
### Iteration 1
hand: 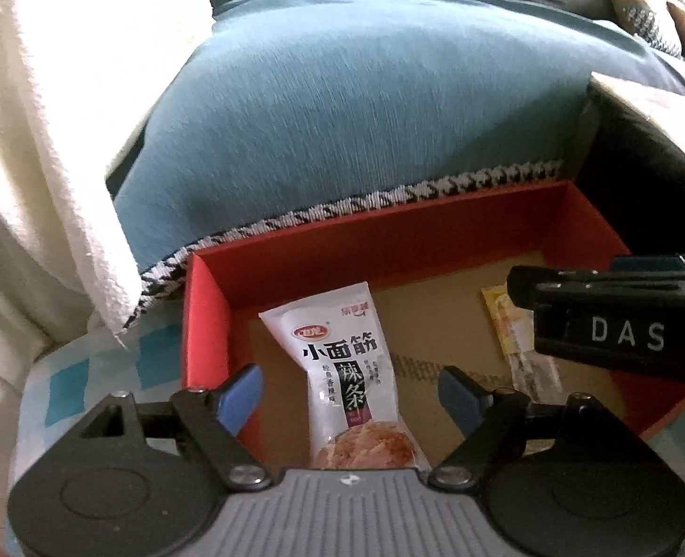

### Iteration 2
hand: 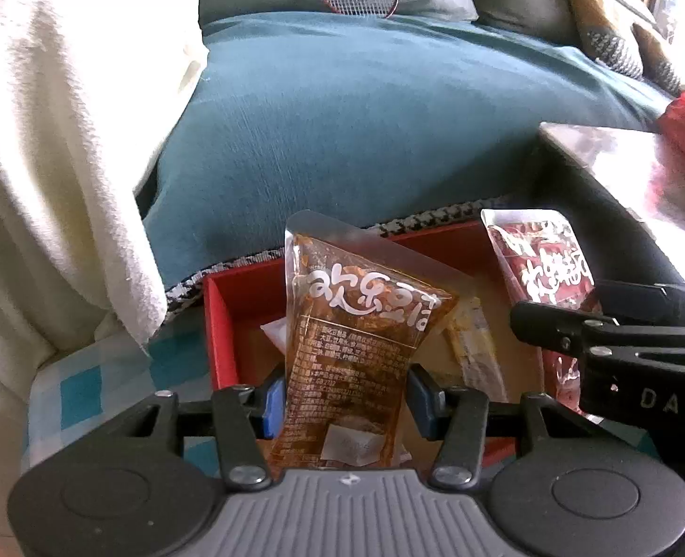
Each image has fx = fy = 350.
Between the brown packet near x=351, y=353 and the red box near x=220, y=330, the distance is 5.7 in.
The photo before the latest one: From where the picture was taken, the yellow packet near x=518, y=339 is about 8.6 in away.
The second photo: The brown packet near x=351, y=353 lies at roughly 5.3 in from the camera.
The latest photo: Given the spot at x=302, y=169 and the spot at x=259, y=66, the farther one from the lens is the spot at x=259, y=66.
